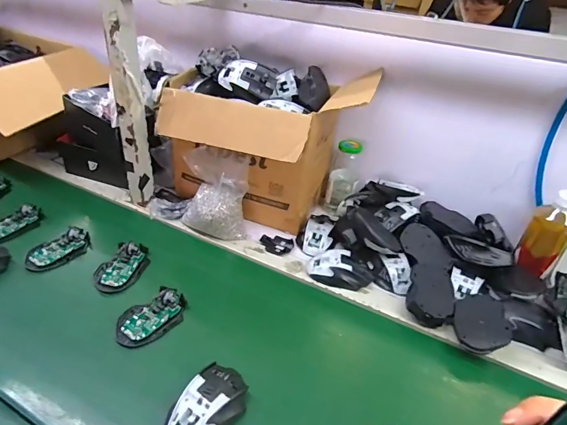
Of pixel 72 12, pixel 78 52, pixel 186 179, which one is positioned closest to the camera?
pixel 186 179

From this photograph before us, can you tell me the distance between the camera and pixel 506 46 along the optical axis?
0.696 metres

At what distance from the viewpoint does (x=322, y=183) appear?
2.905ft

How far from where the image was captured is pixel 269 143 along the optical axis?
0.679 metres

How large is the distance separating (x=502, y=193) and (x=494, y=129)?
120mm

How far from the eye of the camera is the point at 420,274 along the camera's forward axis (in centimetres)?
70.3

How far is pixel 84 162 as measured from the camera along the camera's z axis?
0.892 m

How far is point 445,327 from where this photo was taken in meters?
0.651

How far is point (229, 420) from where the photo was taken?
0.472 m

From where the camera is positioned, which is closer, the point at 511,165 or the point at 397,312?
the point at 397,312

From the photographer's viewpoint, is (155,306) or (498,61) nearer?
(155,306)

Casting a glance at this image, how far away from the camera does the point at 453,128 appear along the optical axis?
2.656 feet

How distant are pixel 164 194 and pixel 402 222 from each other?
51.8cm

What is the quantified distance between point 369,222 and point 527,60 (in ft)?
1.240

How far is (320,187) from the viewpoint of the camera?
34.45 inches

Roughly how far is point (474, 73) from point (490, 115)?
8.4 cm

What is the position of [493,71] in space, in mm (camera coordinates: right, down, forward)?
(376, -253, 729)

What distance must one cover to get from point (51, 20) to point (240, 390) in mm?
1400

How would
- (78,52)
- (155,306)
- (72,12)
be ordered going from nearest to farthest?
(155,306) < (78,52) < (72,12)

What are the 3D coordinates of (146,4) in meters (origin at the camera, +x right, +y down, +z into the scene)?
(-0.337, -0.509, 0.940)

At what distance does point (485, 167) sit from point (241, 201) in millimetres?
480

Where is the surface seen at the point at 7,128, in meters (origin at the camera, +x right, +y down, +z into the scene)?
(-0.623, -0.189, 0.847)
